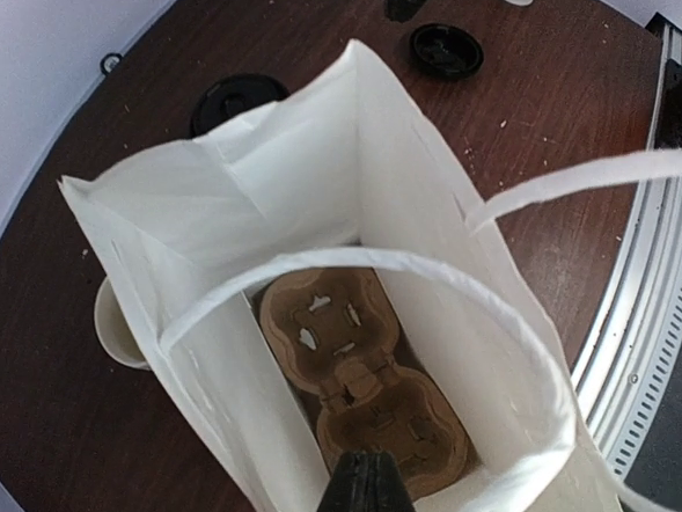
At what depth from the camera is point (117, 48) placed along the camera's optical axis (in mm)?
482

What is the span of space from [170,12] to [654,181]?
2.368 ft

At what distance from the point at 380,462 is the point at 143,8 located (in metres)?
0.672

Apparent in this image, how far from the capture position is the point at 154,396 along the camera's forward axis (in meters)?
0.353

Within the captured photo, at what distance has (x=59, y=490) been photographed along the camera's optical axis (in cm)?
33.1

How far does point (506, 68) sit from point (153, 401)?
0.555m

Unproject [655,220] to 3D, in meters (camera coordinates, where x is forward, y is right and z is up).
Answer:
(0.357, 0.373, 0.045)

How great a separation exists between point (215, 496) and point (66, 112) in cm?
55.1

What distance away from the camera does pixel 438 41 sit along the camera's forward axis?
0.421 meters

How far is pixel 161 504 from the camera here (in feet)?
1.065

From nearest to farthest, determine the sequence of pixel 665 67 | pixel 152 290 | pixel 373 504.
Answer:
pixel 373 504 < pixel 152 290 < pixel 665 67

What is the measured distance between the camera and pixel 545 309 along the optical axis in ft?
1.135

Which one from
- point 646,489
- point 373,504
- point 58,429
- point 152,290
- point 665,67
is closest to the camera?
point 373,504

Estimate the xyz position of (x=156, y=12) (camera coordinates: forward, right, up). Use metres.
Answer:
(0.494, -0.297, 0.388)

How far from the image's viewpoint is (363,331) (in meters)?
0.320

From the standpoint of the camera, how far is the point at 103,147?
43.1 centimetres

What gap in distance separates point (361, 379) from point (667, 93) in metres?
0.567

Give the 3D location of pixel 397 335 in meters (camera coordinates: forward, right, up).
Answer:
(0.313, 0.046, -0.065)

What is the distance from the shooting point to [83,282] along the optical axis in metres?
0.389

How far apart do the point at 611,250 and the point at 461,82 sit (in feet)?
0.848

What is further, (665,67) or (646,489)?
(665,67)

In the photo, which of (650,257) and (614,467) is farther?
(650,257)

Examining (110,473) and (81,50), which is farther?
(81,50)
